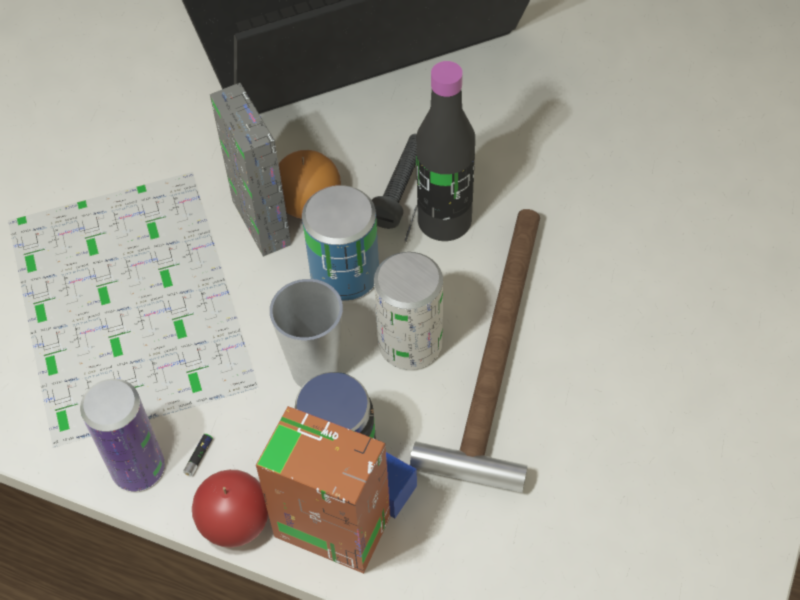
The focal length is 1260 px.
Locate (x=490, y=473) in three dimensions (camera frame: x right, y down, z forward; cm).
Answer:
(8.6, 16.4, 119.2)

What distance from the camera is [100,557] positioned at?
7.006ft

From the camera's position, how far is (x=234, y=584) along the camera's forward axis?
2104 mm

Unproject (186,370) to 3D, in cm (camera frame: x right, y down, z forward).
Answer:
(-21.8, 7.2, 128.9)

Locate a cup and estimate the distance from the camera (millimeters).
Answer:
(305,319), 1253 millimeters

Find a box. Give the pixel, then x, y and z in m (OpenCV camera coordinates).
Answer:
[251,168], at (-0.146, -0.130, 1.244)

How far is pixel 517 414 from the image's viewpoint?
1.254 metres

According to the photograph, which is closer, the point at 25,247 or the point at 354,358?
the point at 354,358

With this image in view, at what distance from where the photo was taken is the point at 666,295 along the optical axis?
132.8 centimetres

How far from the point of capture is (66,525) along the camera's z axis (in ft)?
7.116

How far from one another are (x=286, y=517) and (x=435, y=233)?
1.252ft

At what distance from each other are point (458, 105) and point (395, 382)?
0.284 metres

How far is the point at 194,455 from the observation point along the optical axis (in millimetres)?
1225

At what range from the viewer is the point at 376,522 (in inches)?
44.96

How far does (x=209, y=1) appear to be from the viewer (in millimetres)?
1567

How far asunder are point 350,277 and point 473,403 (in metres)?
0.183

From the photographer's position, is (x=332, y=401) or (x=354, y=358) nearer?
(x=332, y=401)

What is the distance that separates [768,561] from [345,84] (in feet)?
2.366

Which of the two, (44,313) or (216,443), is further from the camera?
(44,313)
